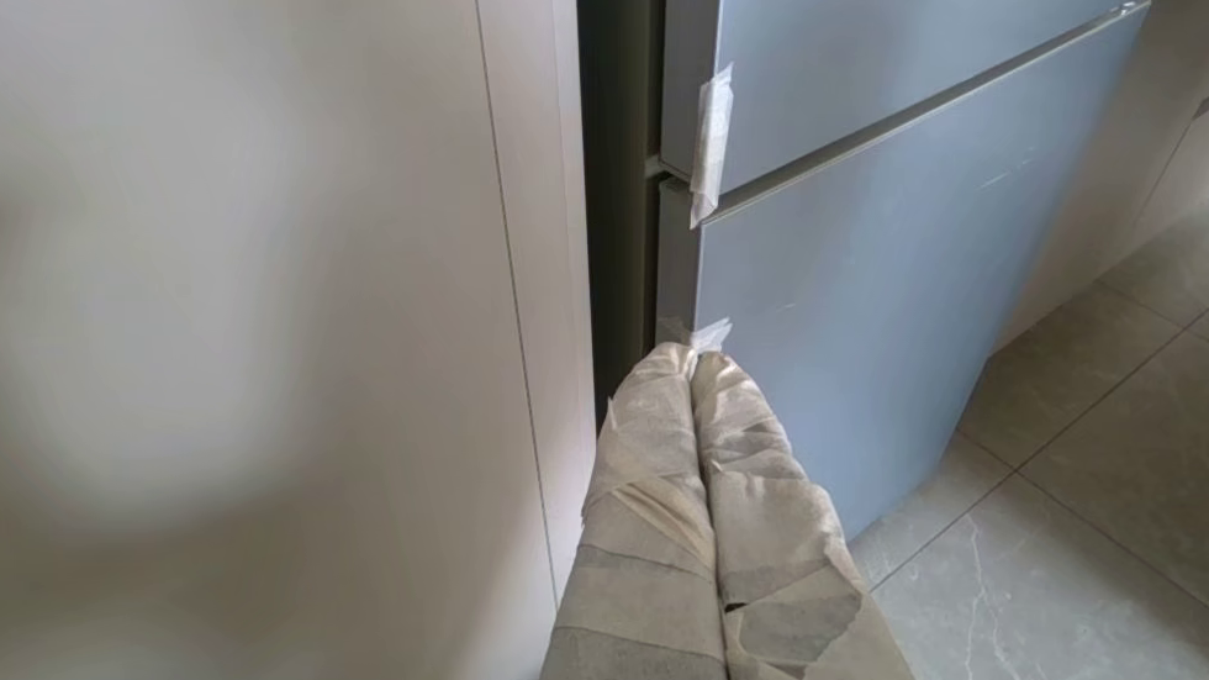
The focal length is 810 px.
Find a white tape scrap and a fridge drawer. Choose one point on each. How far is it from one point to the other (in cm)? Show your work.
White tape scrap: at (719, 89), depth ≈ 47.6 cm
Fridge drawer: at (845, 40), depth ≈ 51.8 cm
Difference across the image ≈ 9.9 cm
Depth difference = 51.8 - 47.6 = 4.2 cm
Straight-line distance = sqrt(difference across the image^2 + depth difference^2) = sqrt(9.9^2 + 4.2^2) = 10.8 cm
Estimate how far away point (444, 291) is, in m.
0.544
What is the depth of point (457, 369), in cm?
59.6
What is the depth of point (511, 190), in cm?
52.7
